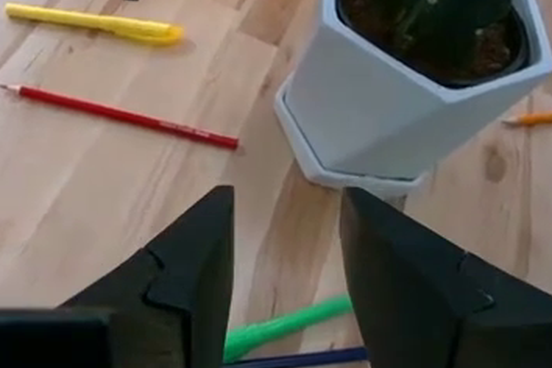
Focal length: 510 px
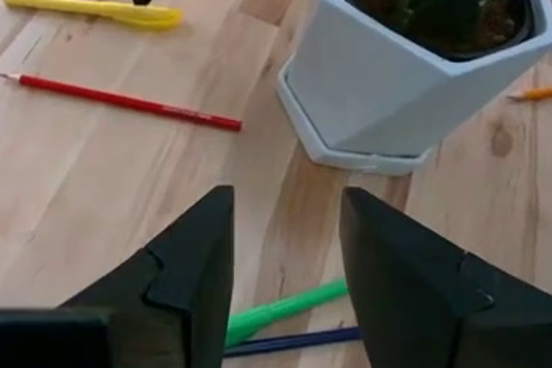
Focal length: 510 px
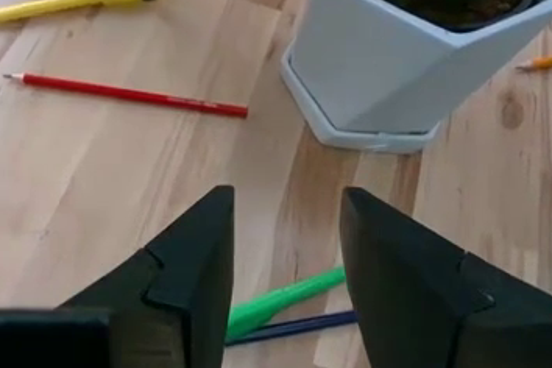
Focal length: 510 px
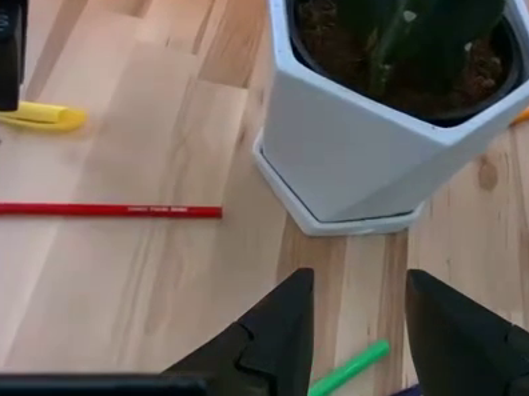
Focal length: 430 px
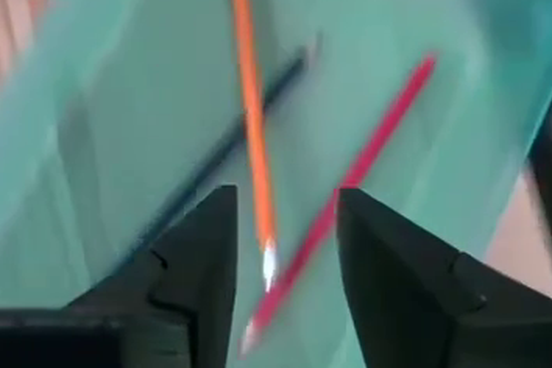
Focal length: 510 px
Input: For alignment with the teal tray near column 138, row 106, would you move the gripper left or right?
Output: Left
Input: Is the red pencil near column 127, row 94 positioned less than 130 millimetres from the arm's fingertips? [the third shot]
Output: No
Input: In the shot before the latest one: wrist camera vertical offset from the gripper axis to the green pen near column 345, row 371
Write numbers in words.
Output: Down: one hundred twenty millimetres
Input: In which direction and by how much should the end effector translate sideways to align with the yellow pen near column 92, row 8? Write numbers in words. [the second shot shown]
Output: Left: one hundred thirty-four millimetres
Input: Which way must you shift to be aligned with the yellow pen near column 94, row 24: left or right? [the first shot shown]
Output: Left
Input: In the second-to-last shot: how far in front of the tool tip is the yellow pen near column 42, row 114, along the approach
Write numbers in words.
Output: One hundred eighty-six millimetres
